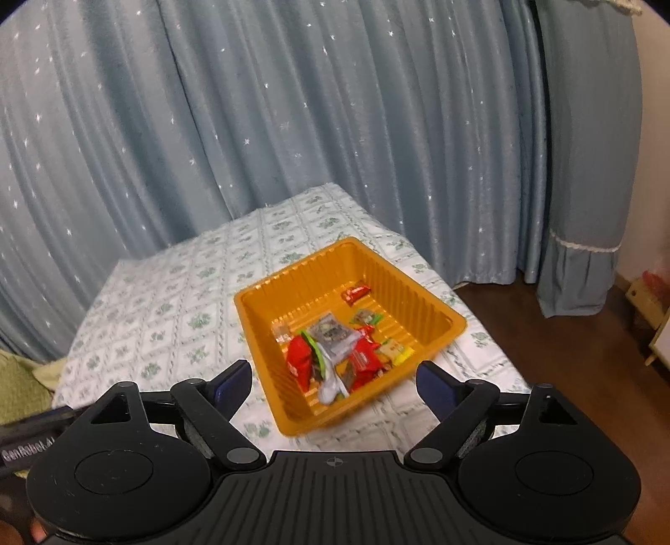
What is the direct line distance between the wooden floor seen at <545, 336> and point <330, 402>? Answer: Approximately 1250 mm
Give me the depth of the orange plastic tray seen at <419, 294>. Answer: Approximately 363 mm
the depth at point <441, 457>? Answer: Approximately 56 mm
